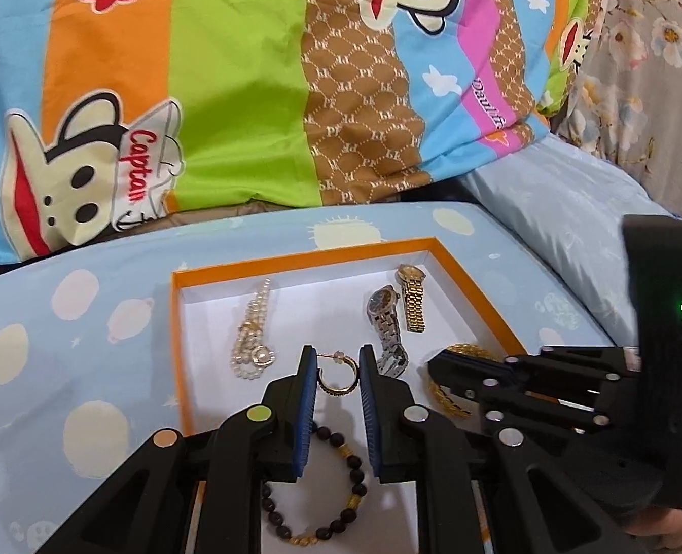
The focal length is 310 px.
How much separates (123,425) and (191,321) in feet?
0.274

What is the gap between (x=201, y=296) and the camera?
19.6cm

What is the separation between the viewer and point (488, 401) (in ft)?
0.423

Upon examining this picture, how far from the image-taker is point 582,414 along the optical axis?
0.092 m

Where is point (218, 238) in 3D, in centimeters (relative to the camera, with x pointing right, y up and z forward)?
(-10.3, 3.2, 24.8)

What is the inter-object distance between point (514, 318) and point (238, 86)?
335 mm

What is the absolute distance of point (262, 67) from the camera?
9.97 inches

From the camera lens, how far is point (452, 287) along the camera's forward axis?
242mm

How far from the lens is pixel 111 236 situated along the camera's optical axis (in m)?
0.234

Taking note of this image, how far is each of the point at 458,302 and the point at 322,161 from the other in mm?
195

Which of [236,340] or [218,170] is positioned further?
[218,170]

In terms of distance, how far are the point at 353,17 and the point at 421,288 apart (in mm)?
342

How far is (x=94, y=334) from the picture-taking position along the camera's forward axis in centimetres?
16.2

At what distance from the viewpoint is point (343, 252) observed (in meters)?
0.226

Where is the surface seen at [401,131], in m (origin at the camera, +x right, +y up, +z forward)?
(0.069, 0.166, 0.324)

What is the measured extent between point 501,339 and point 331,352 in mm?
121

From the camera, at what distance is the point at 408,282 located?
240mm

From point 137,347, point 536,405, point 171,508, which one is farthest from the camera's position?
point 137,347

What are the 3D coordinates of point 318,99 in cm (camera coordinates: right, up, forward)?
(-2.4, 19.7, 30.5)

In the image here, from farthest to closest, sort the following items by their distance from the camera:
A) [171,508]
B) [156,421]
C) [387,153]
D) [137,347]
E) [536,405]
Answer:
[387,153], [137,347], [156,421], [536,405], [171,508]

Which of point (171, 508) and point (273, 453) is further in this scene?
point (273, 453)

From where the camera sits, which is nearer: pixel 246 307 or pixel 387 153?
pixel 246 307

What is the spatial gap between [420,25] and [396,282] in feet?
1.260
